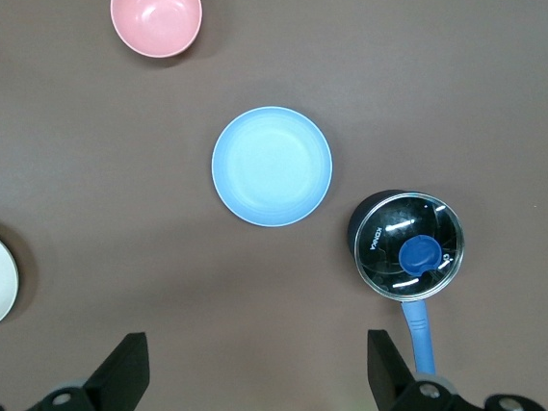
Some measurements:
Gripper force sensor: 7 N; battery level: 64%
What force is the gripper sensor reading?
7 N

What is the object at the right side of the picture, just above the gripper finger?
A pot with a glass lid

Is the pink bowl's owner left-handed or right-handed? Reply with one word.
Unknown

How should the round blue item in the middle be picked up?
Grip it gently by its rim and keep it level as you lift.

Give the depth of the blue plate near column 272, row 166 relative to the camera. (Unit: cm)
64.0

